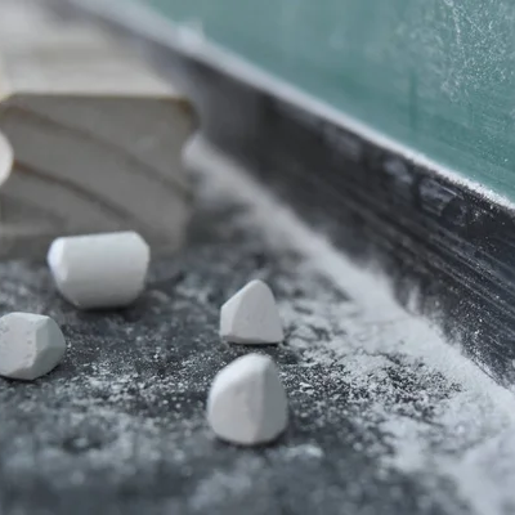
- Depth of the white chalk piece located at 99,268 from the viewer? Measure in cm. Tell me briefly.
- 21.1 centimetres or so.
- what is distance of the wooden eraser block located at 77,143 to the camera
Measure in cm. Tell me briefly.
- That's 23.4 centimetres.
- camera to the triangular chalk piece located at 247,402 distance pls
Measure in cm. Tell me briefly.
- Maybe 17.6 centimetres.
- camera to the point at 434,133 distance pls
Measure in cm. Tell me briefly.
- It's roughly 20.8 centimetres from the lens.
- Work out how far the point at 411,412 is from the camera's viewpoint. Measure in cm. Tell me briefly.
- 18.6 centimetres, roughly.
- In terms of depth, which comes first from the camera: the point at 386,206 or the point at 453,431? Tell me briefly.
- The point at 453,431 is closer to the camera.
